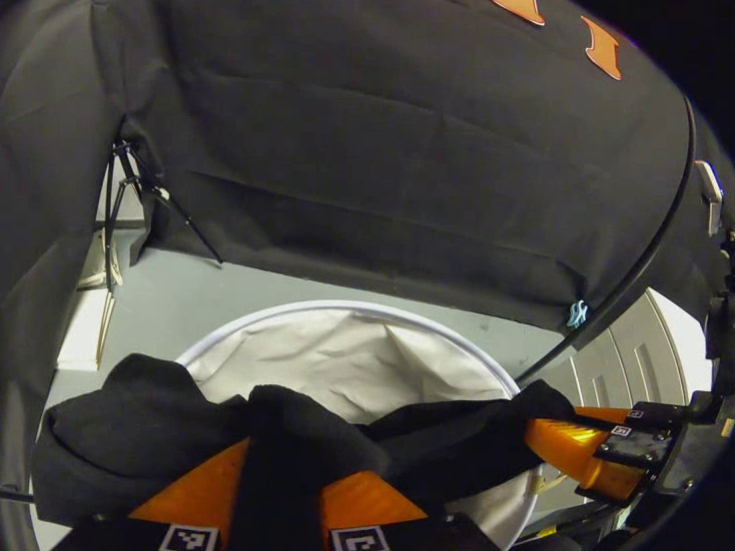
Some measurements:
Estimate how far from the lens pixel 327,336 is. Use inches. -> 15.0 in
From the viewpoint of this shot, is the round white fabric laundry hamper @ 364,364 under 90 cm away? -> Yes
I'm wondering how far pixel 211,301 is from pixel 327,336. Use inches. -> 23.9 in
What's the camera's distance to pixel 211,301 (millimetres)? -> 838 mm
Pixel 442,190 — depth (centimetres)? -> 77.0 cm
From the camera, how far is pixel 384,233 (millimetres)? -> 904 mm
